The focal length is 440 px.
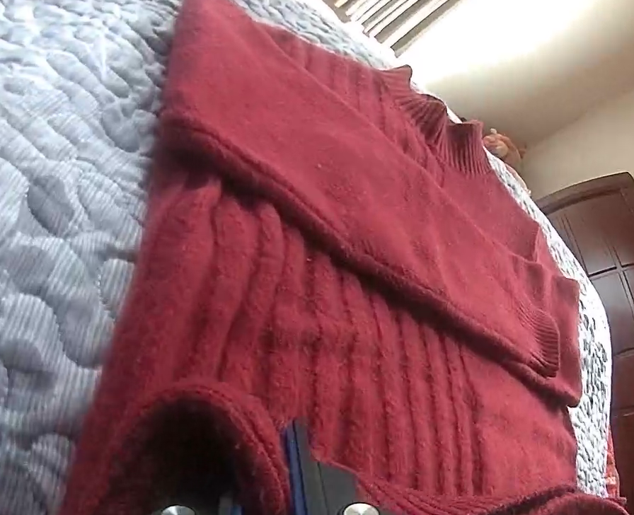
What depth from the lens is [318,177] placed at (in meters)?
0.24

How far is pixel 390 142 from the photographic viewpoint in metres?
0.33

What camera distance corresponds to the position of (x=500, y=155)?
1.88 meters

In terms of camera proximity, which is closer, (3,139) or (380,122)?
(3,139)

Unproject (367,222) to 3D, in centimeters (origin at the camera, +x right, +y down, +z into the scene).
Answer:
(2.9, -2.0, 24.6)

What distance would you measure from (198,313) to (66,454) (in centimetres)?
6.0

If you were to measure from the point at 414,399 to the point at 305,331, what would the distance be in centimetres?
7.8

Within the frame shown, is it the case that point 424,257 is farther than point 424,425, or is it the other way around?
point 424,257

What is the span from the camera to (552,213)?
67.38 inches

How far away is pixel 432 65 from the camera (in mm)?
1773

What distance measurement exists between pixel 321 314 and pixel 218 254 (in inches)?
2.47

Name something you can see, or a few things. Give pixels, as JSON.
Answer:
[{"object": "hem", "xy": [515, 504]}]

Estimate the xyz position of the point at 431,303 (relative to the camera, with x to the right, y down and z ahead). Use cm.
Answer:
(7.1, 2.7, 26.1)

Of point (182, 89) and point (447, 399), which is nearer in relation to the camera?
point (182, 89)

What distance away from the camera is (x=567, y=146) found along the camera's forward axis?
76.31 inches

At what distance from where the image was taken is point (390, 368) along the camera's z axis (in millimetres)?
212

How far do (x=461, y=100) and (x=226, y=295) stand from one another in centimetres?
207.5

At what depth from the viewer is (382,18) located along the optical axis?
1549 mm
